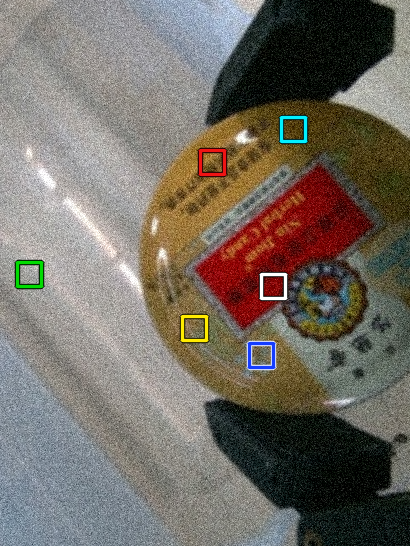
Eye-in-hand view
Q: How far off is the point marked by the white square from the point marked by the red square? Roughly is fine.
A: 3 centimetres.
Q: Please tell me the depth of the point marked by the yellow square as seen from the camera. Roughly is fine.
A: 8 centimetres.
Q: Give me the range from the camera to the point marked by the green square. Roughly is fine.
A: 26 centimetres.
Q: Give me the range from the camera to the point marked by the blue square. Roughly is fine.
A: 8 centimetres.
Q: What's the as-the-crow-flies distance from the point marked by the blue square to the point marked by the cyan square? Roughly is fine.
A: 5 centimetres.
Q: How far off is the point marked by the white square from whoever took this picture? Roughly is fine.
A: 8 centimetres.
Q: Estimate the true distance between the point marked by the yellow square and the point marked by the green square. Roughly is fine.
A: 22 centimetres.
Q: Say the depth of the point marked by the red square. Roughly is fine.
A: 8 centimetres.
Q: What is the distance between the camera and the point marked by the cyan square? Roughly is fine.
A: 8 centimetres.
